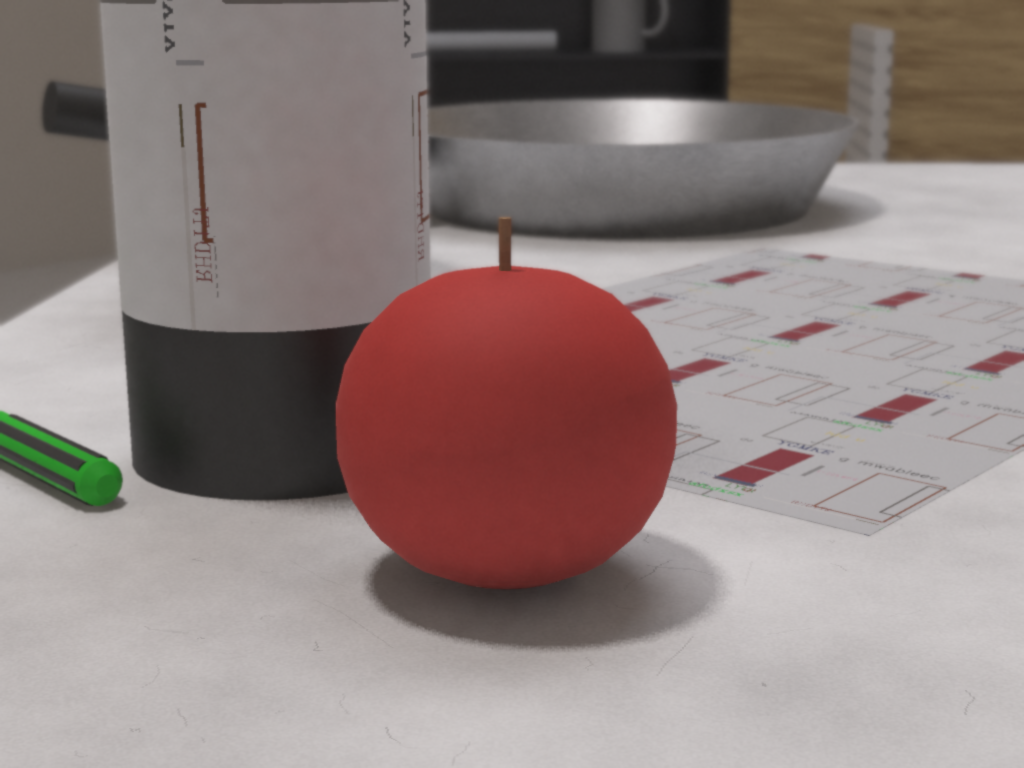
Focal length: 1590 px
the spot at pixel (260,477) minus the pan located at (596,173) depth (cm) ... -33
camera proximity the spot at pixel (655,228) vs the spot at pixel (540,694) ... spot at pixel (540,694)
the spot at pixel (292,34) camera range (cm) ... 34
